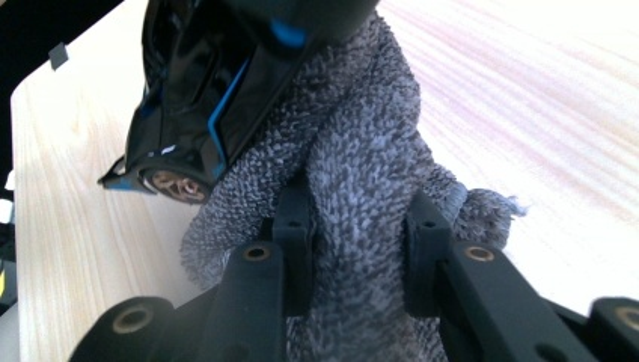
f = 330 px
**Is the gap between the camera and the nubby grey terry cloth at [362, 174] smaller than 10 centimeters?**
Yep.

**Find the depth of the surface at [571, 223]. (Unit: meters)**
Approximately 0.13 meters.

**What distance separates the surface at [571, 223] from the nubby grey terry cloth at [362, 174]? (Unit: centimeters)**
Approximately 11 centimeters.

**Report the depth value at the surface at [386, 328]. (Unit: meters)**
Approximately 0.08 meters.

